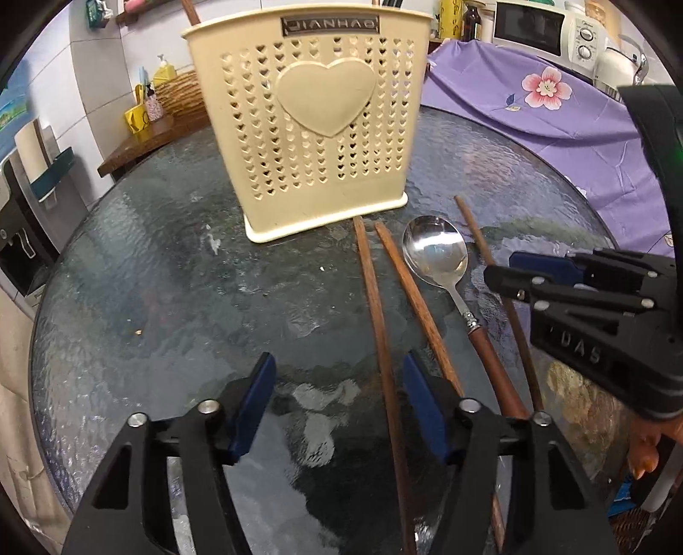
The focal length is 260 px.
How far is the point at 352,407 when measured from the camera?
0.384 ft

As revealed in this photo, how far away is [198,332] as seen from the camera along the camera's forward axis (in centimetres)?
14.4

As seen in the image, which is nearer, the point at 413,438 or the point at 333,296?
the point at 413,438

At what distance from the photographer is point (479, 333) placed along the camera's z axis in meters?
0.128

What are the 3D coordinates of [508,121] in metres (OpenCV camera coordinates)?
(0.445, -0.441, 0.482)

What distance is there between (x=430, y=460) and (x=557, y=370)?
9.9 cm

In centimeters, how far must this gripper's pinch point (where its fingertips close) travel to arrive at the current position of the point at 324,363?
1.0

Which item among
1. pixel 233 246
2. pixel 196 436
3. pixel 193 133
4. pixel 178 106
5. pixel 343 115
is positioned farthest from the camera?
pixel 178 106

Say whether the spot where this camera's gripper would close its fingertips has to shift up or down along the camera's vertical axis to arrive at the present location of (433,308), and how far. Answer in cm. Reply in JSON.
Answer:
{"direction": "up", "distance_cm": 2.3}

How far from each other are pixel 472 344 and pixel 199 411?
13.3cm

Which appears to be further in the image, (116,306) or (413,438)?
(116,306)

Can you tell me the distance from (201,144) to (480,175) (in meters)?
0.430

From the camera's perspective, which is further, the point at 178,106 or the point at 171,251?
the point at 178,106

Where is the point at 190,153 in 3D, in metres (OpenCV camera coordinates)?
(-0.249, -0.222, 0.339)

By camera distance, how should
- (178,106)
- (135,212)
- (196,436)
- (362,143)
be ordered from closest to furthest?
(196,436)
(362,143)
(135,212)
(178,106)

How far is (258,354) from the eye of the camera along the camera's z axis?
135mm

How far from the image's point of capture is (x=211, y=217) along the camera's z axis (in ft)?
0.705

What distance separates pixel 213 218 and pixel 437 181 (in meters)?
0.219

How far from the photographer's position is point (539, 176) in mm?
267

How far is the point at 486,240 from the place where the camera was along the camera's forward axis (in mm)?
184

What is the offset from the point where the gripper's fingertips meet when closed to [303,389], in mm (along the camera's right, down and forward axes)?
(-19, 16, -7)

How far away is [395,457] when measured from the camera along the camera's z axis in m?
0.100

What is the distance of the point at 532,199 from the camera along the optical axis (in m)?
0.227

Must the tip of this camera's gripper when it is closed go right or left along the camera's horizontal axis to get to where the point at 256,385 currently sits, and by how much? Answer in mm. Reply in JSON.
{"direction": "left", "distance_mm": 31}

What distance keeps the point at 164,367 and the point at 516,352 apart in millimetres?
213

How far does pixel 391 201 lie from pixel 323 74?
0.116m

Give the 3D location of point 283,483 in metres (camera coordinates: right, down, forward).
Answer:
(-0.026, 0.091, 0.094)
